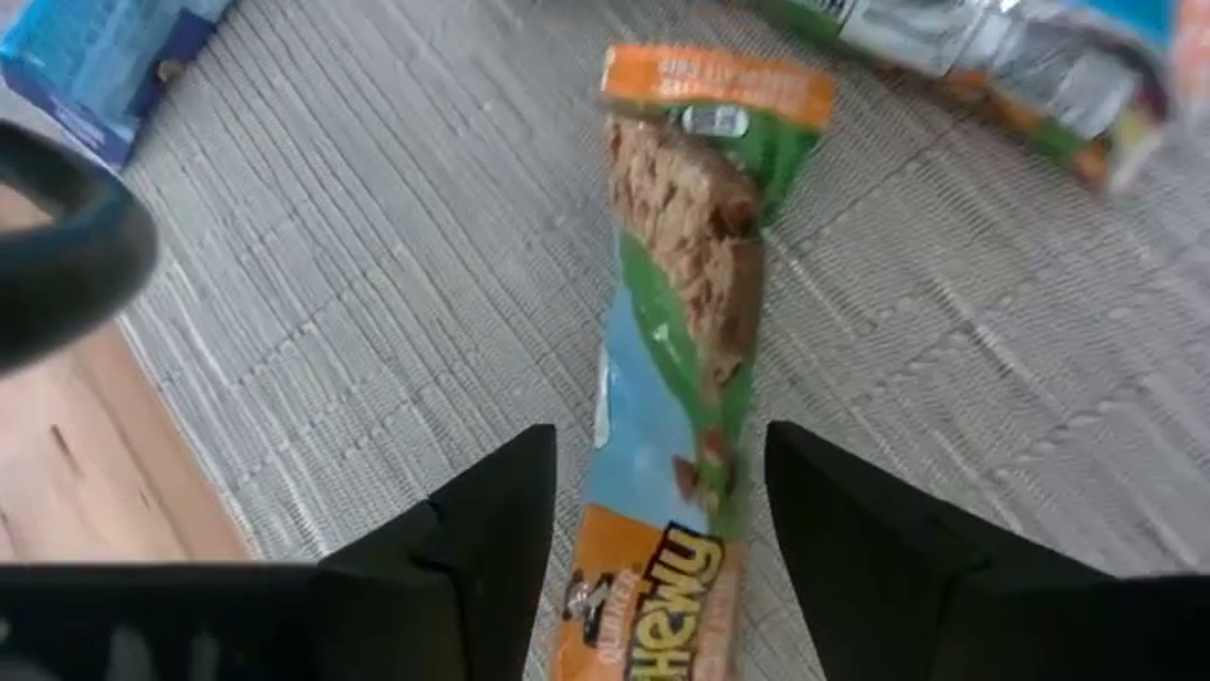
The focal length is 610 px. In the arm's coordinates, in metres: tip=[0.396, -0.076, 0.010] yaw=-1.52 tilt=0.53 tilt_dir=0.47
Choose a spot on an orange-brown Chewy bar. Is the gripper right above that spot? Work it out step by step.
Orange-brown Chewy bar: at (679, 360)
Where the gripper would land: (666, 452)
Error right in the picture ≈ 0.004 m
Error up in the picture ≈ 0.016 m
Picture right, in the arm's axes = (cos(yaw), sin(yaw)) = (cos(-1.52), sin(-1.52)) = (0.051, -0.999)
Picture up, in the arm's axes = (-sin(yaw), cos(yaw)) = (0.999, 0.051)
Move = error right · picture right + error up · picture up = 0.004 · (0.051, -0.999) + 0.016 · (0.999, 0.051) = (0.016, -0.003) m
New position = tip + move = (0.396, -0.076) + (0.016, -0.003) = (0.412, -0.079) m
Length of the move = √(0.016² + (-0.003)²) = 0.016 m
Lined up (within 0.02 m)? 0.016 < 0.02, so yes
